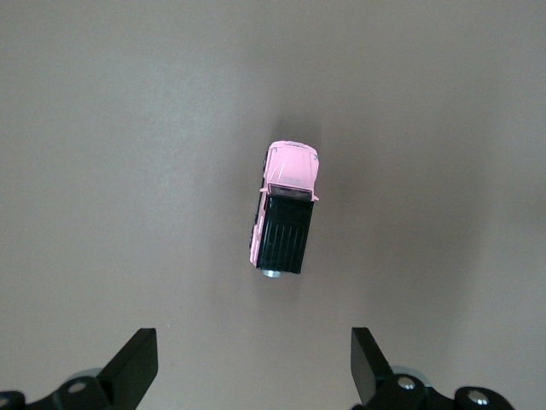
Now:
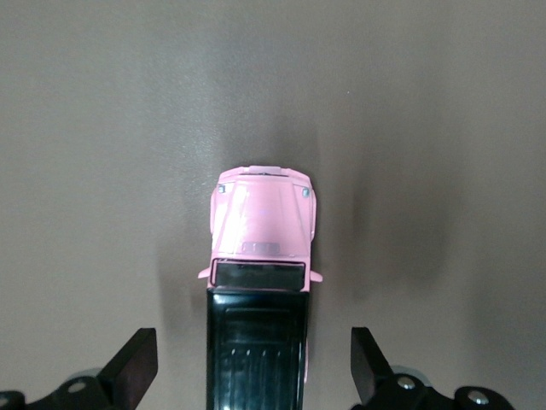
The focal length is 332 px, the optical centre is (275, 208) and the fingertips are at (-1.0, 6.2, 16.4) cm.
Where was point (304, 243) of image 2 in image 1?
[311, 182]
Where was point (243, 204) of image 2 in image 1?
[285, 159]
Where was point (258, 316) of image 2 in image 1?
[290, 209]
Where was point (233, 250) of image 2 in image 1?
[278, 180]
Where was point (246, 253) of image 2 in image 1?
[284, 182]
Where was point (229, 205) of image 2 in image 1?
[277, 158]
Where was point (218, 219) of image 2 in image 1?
[271, 165]
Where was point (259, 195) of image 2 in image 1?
[293, 155]
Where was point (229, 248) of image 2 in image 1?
[276, 179]
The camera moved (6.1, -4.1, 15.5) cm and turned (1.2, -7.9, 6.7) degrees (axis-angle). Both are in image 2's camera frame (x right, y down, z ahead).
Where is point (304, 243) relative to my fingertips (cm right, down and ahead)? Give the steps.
Same point in image 1: (311, 182)
Lens distortion: small
Without the rotation = (311, 182) rotated by (-1.2, 7.9, -6.7) degrees = (355, 182)
Shift in y = 182 - 243 = -61 px
Pixels from centre = 182 - 208 = -26 px
Depth = (focal length · move down - pixels from centre · move ahead) / shift = (332 · (-4.1) - (-26) · 15.5) / (-61) = (-1361.2 - (-403)) / (-61) = -958.2 / (-61) = 15.7 cm
Right of the camera = (x - centre x) · depth / focal length = (304 - 275) · 15.7 / 332 = 1.4 cm
Down from the camera = (y - centre y) · depth / focal length = (243 - 208) · 15.7 / 332 = 1.7 cm
Offset = (right, down, depth) - fingertips = (1.4, 1.7, 15.7) - (-1.0, 6.2, 16.4) = (2.4, -4.5, -0.7) cm
Between the fingers? no
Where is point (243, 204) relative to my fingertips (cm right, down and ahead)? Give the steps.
Same point in image 1: (285, 159)
Lens distortion: small
Without the rotation = (285, 159) rotated by (-1.2, 7.9, -6.7) degrees = (326, 162)
Shift in x = 326 - 243 = 83 px
Pixels from centre = 326 - 275 = 51 px
Depth = (focal length · move right - pixels from centre · move ahead) / shift = (332 · 6.1 - 51 · 15.5) / 83 = (2025.2 - 790.5) / 83 = 1234.7 / 83 = 14.9 cm
Right of the camera = (x - centre x) · depth / focal length = (243 - 275) · 14.9 / 332 = -1.4 cm
Down from the camera = (y - centre y) · depth / focal length = (204 - 208) · 14.9 / 332 = -0.2 cm
Offset = (right, down, depth) - fingertips = (-1.4, -0.2, 14.9) - (-1.0, 6.2, 16.4) = (-0.4, -6.4, -1.5) cm
Between the fingers? no
